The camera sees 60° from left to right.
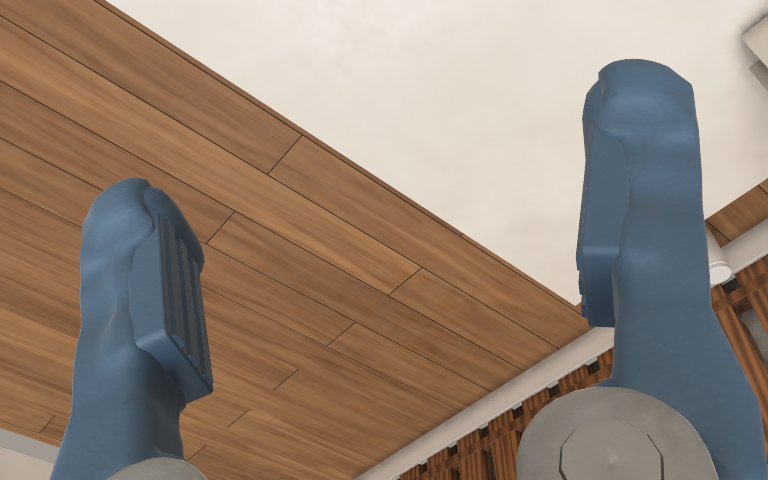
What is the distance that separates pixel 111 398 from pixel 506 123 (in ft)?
4.11

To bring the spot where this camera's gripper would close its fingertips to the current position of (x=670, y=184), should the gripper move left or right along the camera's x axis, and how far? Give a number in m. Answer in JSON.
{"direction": "right", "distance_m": 0.040}

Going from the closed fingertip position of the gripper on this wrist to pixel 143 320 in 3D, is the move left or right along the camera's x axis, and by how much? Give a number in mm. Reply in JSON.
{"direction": "left", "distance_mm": 33}

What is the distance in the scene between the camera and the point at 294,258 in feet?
5.23

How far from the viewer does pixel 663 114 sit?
97 mm

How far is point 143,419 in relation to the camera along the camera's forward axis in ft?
0.28

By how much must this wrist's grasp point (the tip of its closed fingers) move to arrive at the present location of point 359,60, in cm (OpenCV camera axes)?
(-4.2, -30.7, 107.1)

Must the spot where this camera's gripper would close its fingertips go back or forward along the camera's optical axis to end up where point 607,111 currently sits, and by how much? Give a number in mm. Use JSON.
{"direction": "back", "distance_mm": 23}

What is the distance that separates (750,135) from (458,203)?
58.6cm

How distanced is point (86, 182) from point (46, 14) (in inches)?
14.75

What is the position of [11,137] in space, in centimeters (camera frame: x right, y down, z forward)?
(-75.2, -20.7, 135.1)

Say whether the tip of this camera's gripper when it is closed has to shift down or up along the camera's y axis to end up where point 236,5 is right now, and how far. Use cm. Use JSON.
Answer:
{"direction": "up", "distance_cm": 38.0}

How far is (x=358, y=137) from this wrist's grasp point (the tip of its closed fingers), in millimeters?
1197

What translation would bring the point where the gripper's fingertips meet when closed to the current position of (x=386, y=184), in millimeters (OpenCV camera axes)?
(7, -107, 1324)

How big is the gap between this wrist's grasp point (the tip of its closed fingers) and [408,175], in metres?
1.25

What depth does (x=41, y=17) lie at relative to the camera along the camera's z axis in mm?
1182

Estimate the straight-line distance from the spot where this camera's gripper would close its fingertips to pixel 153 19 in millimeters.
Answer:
1144

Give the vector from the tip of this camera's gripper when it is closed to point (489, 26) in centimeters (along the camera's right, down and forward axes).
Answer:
(18.3, -35.5, 103.1)

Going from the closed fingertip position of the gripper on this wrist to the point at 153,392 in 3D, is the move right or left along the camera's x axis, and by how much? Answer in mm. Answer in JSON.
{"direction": "left", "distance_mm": 31}

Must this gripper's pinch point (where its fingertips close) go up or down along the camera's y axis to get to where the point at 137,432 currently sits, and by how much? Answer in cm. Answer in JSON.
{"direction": "down", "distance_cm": 3.7}
